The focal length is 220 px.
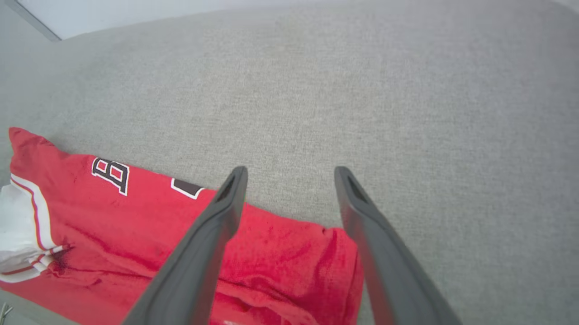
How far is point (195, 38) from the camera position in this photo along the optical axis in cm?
34.3

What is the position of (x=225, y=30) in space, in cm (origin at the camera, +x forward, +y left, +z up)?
(33.8, 9.7, 20.1)

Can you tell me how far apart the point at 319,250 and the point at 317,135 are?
0.103 meters

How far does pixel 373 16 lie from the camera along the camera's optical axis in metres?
0.290

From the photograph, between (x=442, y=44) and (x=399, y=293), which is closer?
(x=399, y=293)

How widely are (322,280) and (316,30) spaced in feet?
0.959

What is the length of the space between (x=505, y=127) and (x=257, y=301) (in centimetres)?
24.6

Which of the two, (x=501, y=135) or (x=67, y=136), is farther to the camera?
(x=67, y=136)

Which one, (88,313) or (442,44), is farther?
(442,44)

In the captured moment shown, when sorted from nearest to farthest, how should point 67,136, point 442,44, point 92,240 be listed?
point 92,240, point 442,44, point 67,136

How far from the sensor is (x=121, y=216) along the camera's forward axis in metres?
0.207

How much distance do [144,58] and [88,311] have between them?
33.8 cm

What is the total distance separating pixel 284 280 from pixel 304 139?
121mm

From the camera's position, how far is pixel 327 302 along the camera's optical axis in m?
0.145

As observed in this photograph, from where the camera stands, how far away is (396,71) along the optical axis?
232 mm

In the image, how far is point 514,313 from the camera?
0.135 m

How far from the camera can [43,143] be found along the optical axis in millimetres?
267

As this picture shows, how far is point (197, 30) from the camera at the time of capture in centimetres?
35.5

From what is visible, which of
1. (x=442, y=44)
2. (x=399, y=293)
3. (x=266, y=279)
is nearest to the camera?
(x=399, y=293)

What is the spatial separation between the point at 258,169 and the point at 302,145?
0.156 ft

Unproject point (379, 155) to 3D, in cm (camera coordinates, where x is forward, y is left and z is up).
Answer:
(19.3, -8.0, 0.5)

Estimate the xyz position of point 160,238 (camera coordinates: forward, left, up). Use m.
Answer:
(0.190, 0.111, -0.068)

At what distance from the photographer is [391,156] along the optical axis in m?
0.191
